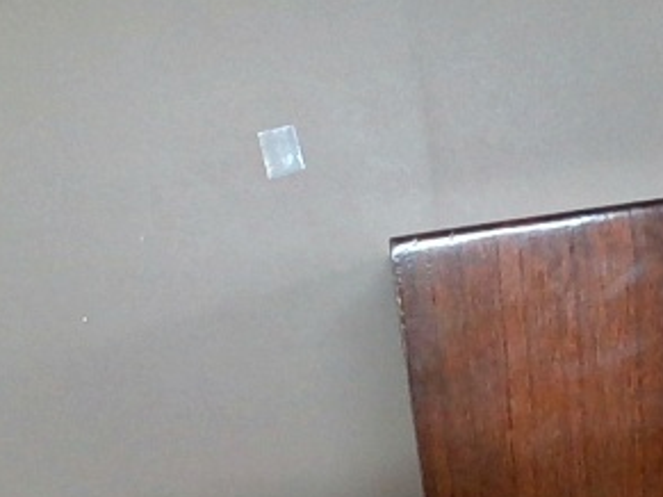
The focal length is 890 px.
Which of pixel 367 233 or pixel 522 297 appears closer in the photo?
pixel 522 297

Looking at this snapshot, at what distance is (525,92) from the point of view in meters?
0.56

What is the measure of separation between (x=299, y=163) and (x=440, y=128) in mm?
91

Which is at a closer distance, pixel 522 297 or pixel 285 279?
pixel 522 297

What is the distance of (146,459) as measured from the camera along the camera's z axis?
0.56m

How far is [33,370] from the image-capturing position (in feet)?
1.88

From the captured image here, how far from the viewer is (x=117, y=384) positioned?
56.8 centimetres

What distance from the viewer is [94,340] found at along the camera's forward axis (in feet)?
1.87

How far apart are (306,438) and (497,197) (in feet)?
0.64

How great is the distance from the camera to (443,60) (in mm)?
568

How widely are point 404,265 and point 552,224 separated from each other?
0.06m

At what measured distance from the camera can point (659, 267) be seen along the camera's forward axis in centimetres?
35.1

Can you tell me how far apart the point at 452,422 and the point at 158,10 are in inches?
13.89

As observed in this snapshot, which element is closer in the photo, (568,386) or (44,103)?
(568,386)

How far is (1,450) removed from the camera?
570mm

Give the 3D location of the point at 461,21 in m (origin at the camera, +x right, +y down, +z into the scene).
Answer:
(0.081, -0.140, 0.569)

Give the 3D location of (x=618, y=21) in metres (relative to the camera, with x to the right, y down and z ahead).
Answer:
(0.179, -0.139, 0.564)

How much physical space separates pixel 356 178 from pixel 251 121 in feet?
0.25

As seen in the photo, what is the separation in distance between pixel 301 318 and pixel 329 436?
78 mm

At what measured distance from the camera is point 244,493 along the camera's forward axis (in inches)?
22.04

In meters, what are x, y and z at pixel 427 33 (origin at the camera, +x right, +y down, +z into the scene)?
(0.060, -0.133, 0.569)
